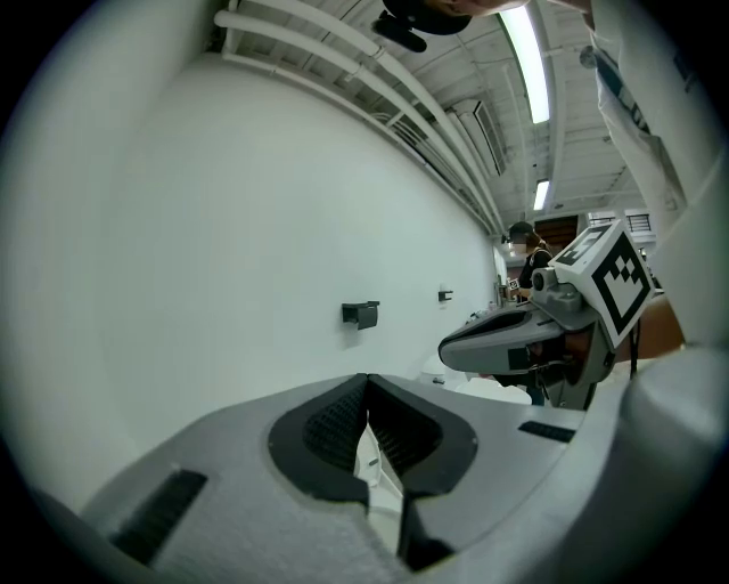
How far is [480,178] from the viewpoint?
1.752 meters

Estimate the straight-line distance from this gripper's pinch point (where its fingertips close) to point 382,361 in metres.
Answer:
1.017

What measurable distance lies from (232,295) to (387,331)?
874mm

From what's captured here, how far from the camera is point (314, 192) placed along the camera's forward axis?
2.606ft

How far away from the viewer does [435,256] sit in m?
1.623

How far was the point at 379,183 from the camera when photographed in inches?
44.65

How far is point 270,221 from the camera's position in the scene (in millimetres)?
654

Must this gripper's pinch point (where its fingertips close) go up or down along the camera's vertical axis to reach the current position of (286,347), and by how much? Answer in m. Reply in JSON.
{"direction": "down", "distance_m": 0.186}

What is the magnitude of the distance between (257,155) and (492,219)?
165.58 inches

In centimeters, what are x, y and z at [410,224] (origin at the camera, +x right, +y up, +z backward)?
(40.5, 55.2, -135.4)

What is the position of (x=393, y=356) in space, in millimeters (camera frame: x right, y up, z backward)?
(214, -448, -1118)

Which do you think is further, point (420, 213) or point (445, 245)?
point (445, 245)

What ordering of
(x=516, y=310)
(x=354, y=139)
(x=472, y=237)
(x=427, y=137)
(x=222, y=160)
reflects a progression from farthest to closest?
(x=472, y=237), (x=427, y=137), (x=354, y=139), (x=222, y=160), (x=516, y=310)

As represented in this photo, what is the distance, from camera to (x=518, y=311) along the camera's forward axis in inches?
5.30

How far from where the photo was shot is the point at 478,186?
199.7 cm

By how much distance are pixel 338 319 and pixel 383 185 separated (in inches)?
39.89

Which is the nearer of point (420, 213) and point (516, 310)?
point (516, 310)

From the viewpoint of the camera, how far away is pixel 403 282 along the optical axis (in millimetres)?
1233

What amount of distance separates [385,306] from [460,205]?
8.342ft

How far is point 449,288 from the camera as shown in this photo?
1802 millimetres

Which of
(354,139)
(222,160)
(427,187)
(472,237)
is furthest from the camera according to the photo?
(472,237)

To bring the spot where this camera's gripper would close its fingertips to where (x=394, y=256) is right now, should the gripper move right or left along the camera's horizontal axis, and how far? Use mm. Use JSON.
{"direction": "right", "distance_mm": 220}

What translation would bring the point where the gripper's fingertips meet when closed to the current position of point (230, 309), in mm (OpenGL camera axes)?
(-490, -17, -434)

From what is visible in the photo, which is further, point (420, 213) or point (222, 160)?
point (420, 213)

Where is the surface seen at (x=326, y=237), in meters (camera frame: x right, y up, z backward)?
(-0.177, 0.263, -0.830)

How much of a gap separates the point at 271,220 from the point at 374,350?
2.865ft

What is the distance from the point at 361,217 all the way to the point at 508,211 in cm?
444.7
